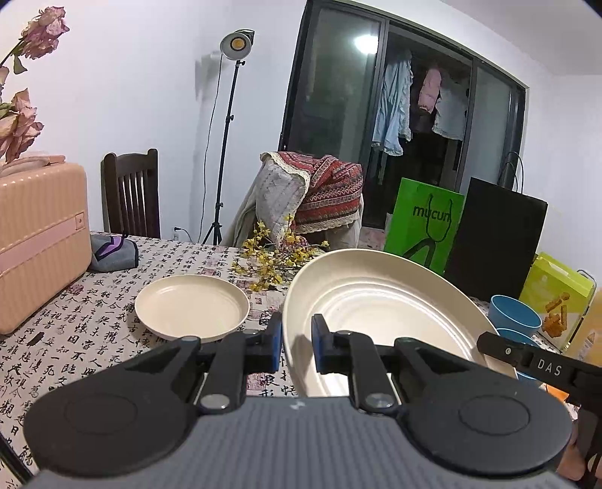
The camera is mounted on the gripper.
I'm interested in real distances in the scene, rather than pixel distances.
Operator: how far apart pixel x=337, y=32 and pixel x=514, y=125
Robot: about 6.7 feet
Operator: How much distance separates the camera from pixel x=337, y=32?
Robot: about 5.8 feet
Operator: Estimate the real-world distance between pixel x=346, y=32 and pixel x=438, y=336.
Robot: about 8.0 feet
